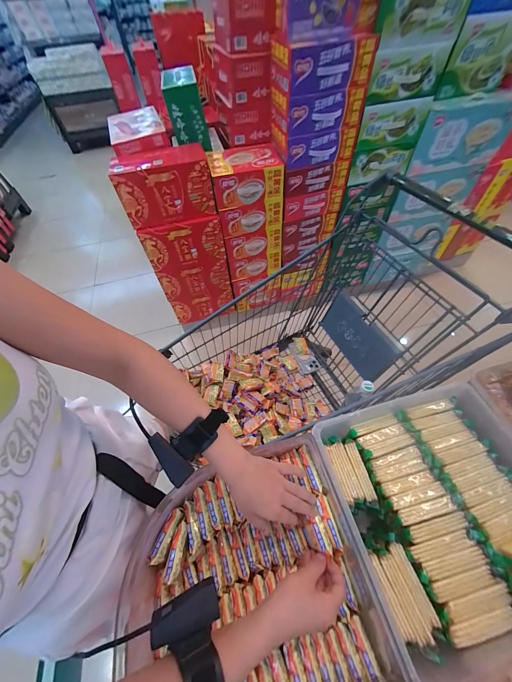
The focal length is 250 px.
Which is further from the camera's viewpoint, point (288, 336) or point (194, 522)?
point (288, 336)

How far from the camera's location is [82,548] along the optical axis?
0.942 ft

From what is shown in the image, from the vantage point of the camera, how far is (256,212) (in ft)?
3.516

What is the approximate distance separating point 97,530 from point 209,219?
3.442ft

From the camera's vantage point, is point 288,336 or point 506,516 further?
point 288,336

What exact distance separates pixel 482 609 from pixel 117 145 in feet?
4.756

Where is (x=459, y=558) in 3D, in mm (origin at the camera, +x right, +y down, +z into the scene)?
(278, 298, 343)

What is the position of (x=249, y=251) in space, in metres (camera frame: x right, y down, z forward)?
(-0.031, -0.437, 1.224)

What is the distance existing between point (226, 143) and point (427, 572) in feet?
4.816

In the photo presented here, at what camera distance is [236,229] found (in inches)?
43.94

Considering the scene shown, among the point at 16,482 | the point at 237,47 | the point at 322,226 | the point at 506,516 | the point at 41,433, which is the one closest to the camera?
the point at 16,482

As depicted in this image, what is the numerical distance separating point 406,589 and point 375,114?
129.3 centimetres

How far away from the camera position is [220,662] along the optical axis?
24.9cm

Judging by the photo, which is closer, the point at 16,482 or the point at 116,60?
the point at 16,482

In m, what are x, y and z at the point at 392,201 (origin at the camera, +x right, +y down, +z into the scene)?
(0.648, -0.664, 1.192)

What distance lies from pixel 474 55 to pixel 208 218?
1.100m

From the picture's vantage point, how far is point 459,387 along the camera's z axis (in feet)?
1.493

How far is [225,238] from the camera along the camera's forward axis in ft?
3.733

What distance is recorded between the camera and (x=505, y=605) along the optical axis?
1.029 ft

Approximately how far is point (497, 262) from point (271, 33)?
173.8 centimetres

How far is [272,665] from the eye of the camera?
1.075ft

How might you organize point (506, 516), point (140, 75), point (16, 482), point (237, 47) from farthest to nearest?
point (140, 75)
point (237, 47)
point (506, 516)
point (16, 482)

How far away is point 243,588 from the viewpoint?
0.371 meters
